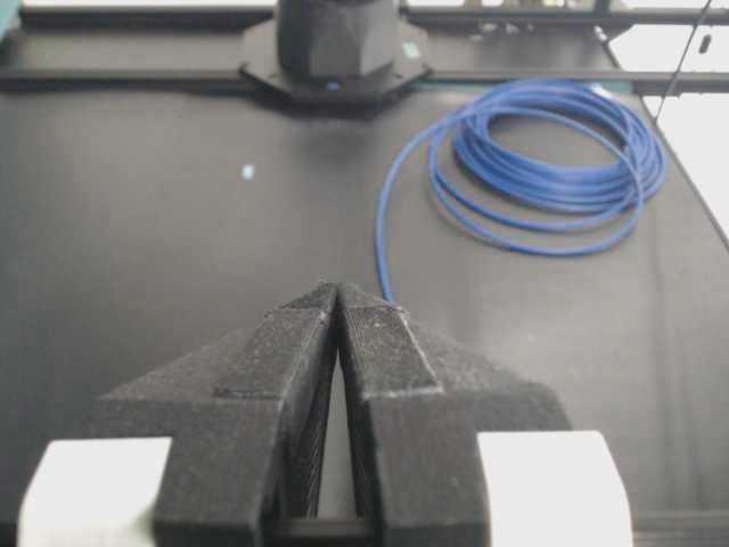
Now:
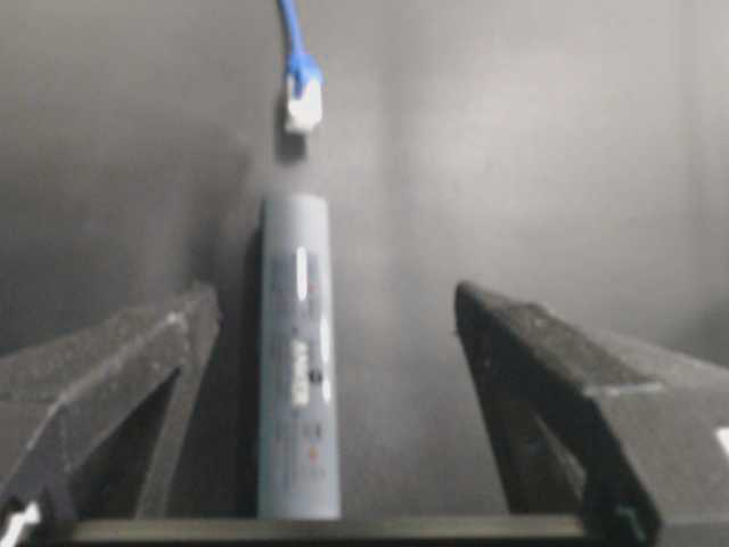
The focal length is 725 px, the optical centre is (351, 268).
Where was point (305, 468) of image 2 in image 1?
out of view
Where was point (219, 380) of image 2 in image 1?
out of view
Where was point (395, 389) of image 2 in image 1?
out of view
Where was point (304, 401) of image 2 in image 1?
out of view
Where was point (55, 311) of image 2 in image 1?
out of view
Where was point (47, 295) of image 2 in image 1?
out of view
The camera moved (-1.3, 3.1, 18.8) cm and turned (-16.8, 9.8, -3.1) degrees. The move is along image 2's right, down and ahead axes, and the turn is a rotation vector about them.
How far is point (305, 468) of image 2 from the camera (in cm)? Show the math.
Match in image 1: out of view, so can't triangulate
Depth ≈ 16.9 cm
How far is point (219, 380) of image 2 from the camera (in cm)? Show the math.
Match in image 1: out of view, so can't triangulate
Depth ≈ 20.2 cm
